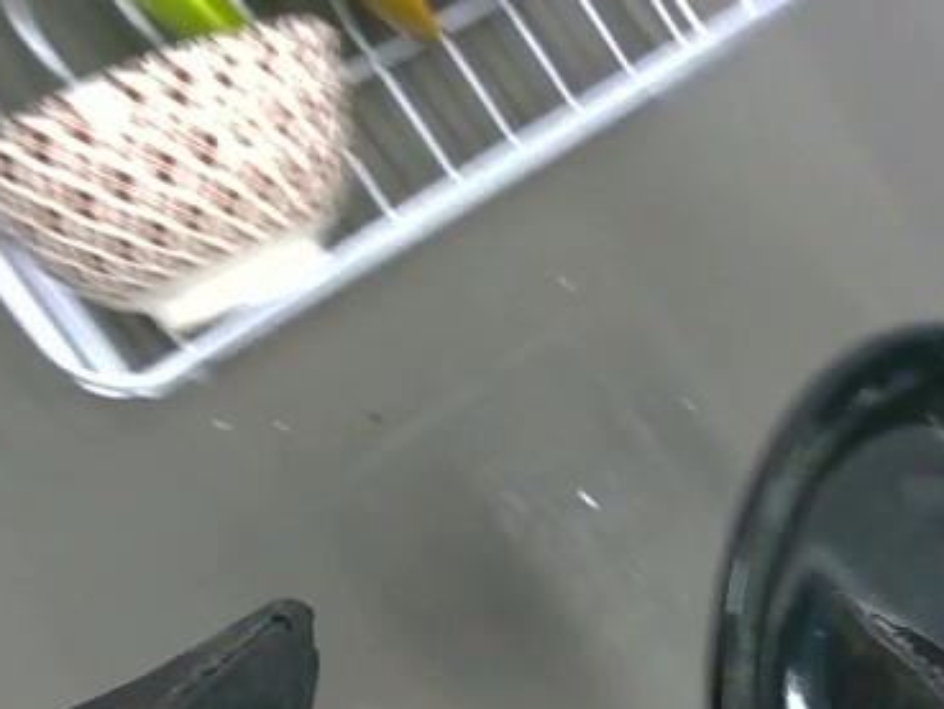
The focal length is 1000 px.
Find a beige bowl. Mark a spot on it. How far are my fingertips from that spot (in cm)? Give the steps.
Where the fingertips would meet: pixel (564, 622), depth: about 14.9 cm
Beige bowl: pixel (172, 183), depth: about 25.0 cm
Ahead = object depth - fingertip depth = 25.0 - 14.9 = 10.1 cm
Right of the fingertips: about -9.8 cm
Down from the fingertips: about -9.7 cm
Distance = sqrt(ahead^2 + right^2 + down^2) = sqrt(10.1^2 + (-9.8)^2 + (-9.7)^2) = 17.1 cm
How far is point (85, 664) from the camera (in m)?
0.34
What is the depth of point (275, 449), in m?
0.37
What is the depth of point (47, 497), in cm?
34.2
